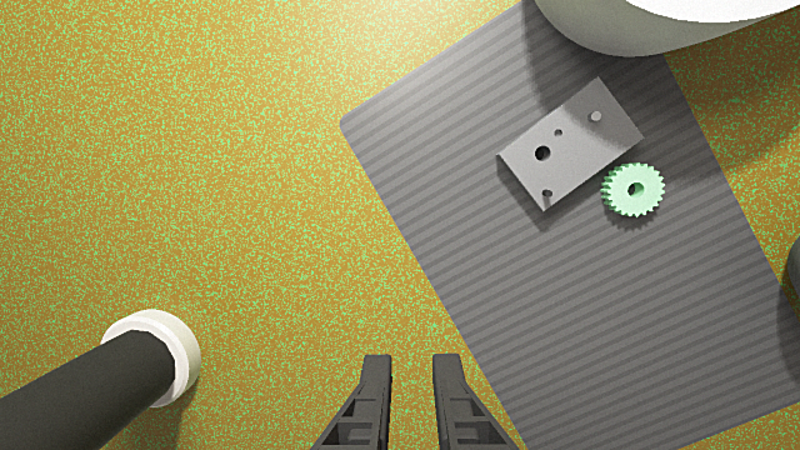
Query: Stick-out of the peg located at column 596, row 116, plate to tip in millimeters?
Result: 8
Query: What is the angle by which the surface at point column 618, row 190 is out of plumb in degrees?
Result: 90
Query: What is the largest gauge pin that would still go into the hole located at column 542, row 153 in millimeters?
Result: 11
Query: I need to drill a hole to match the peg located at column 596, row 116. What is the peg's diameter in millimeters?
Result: 7
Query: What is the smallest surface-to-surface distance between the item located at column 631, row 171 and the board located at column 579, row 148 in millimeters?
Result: 9
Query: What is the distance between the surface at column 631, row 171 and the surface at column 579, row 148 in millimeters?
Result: 44
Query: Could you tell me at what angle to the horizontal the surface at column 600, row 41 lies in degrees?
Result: 83
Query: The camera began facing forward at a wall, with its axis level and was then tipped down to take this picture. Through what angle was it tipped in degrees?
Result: 79
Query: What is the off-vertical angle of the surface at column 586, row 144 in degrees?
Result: 90
